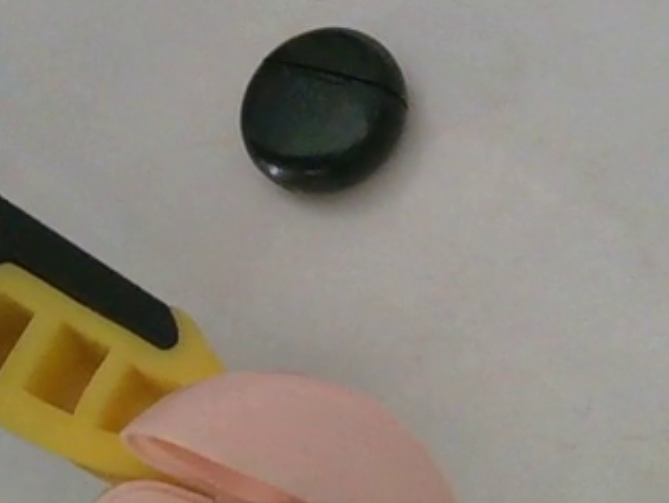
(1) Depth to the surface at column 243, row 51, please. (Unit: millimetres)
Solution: 274 mm.
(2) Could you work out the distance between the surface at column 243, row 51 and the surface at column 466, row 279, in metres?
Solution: 0.109 m.
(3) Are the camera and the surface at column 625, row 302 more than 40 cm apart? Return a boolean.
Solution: False
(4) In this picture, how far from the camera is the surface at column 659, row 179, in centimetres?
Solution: 21.6 cm.
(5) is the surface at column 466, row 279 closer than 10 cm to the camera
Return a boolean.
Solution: False
